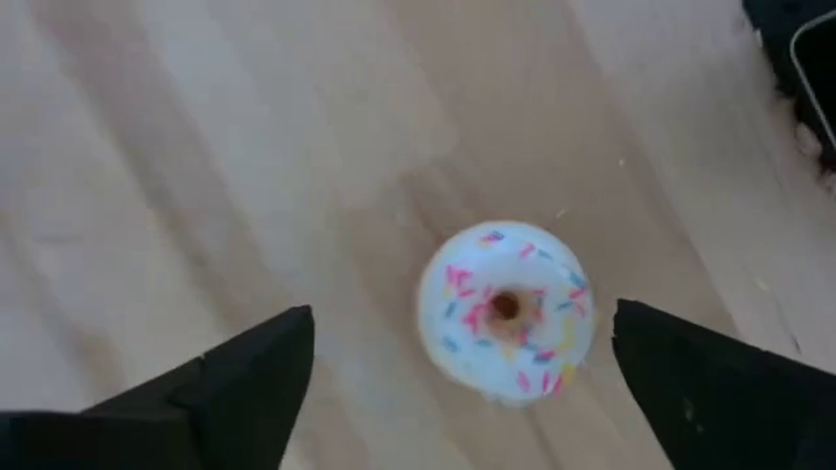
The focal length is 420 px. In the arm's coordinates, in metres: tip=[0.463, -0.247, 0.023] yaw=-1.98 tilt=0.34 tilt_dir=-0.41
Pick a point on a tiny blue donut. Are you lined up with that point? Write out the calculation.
Tiny blue donut: pixel (506, 311)
Spot straight below the gripper: (457, 307)
Gap right in the picture: about 0.014 m
Gap up in the picture: about -0.002 m
Picture right, in the arm's axes = (cos(yaw), sin(yaw)) = (cos(-1.98), sin(-1.98)) = (-0.398, -0.917)
Picture up, in the arm's axes = (-sin(yaw), cos(yaw)) = (0.917, -0.398)
Move = gap right * picture right + gap up * picture up = 0.014 * (-0.398, -0.917) + (-0.002) * (0.917, -0.398) = (-0.007, -0.012) m
Goal = tip + move = (0.463, -0.247) + (-0.007, -0.012) = (0.456, -0.259) m
Distance to move = sqrt((-0.007)^2 + (-0.012)^2) = 0.014 m
Lined up (within 0.02 m)? 0.014 < 0.02, so yes
